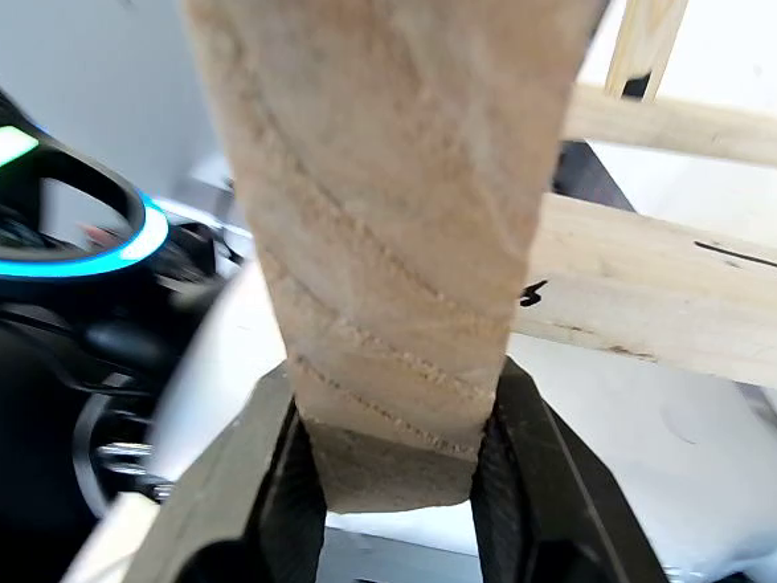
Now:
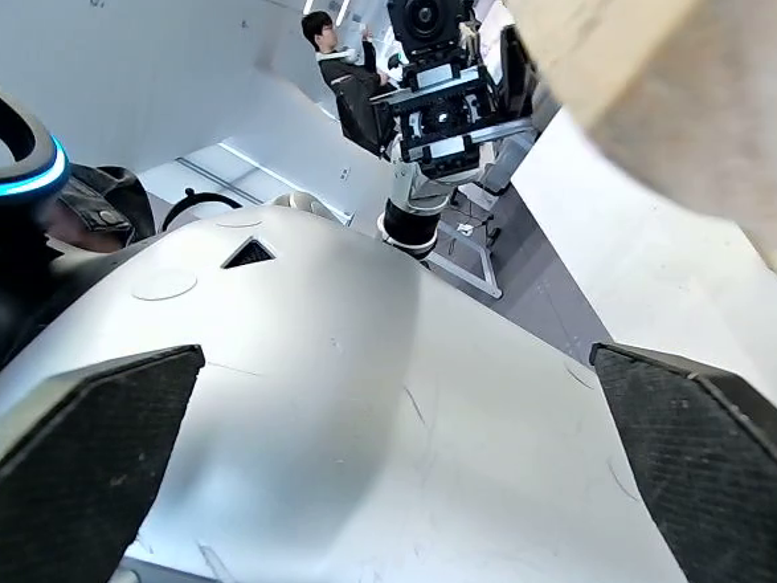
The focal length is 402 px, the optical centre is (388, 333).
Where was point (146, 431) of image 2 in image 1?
on the gripper
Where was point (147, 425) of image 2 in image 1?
on the gripper
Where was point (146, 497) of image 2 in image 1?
on the gripper
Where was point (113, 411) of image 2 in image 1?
on the gripper
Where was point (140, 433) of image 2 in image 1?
on the gripper
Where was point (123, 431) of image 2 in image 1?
on the gripper
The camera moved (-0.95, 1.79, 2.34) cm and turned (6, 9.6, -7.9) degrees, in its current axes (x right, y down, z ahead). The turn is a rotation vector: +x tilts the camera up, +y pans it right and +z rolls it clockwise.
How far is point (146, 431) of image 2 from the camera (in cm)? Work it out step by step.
Match in image 1: it moves with the camera, so can't triangulate
Depth ≈ 7.8 cm
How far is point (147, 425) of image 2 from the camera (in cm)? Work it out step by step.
Match in image 1: it moves with the camera, so can't triangulate
Depth ≈ 7.8 cm
